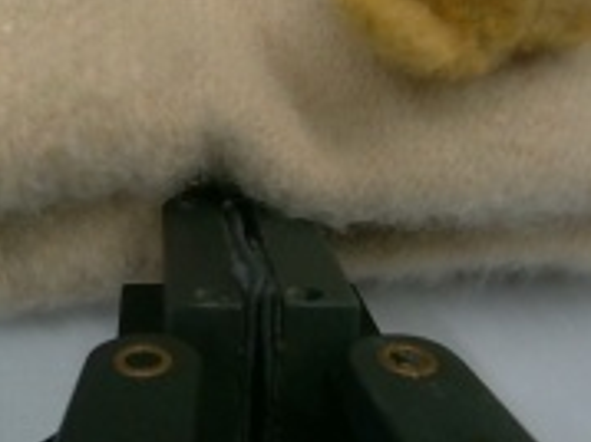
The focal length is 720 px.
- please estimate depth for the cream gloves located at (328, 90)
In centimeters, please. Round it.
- ~9 cm
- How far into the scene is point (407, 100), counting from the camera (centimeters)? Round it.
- ~9 cm
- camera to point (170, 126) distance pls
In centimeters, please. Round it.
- ~8 cm
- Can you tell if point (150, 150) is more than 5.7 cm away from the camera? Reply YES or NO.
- YES
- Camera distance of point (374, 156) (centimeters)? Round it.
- ~9 cm
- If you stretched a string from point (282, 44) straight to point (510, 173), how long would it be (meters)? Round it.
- ~0.03 m
